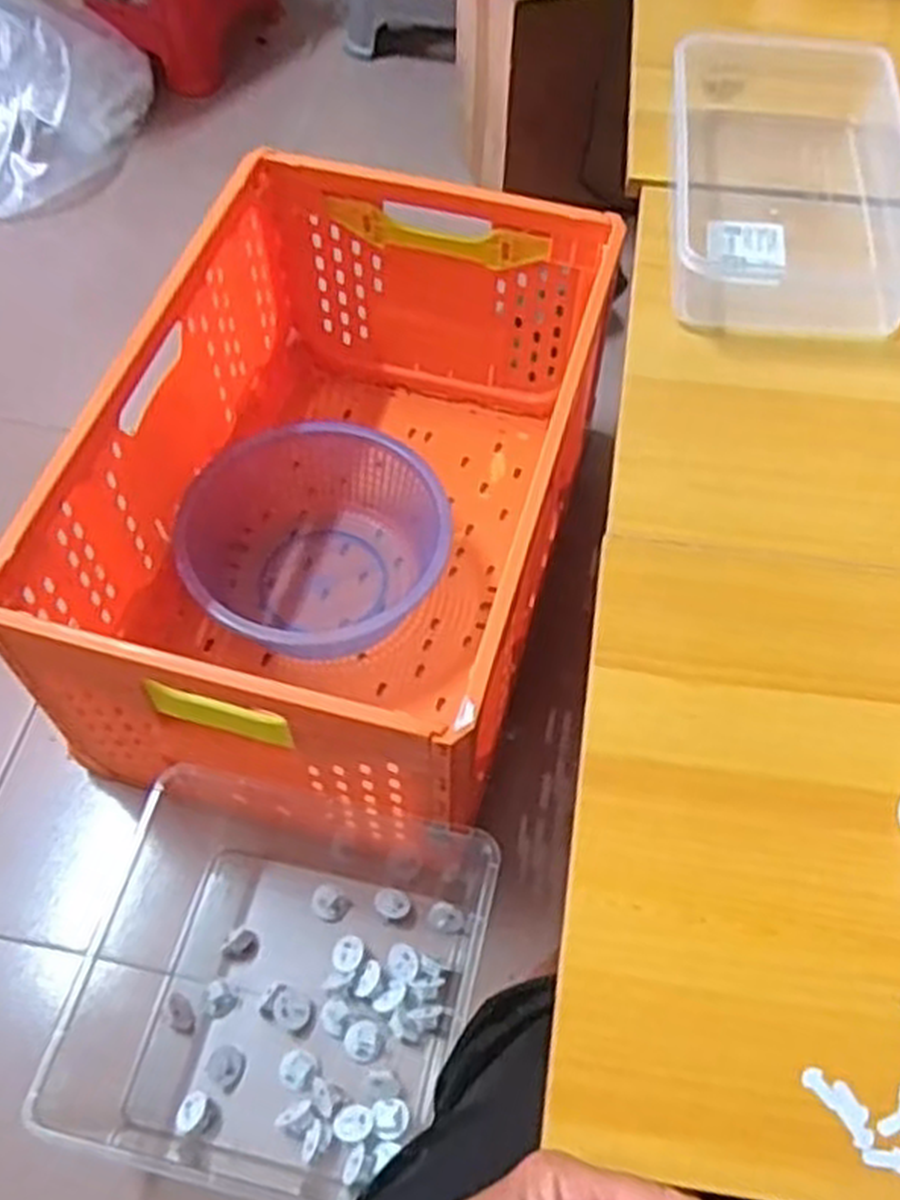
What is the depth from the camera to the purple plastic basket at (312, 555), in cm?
107.1
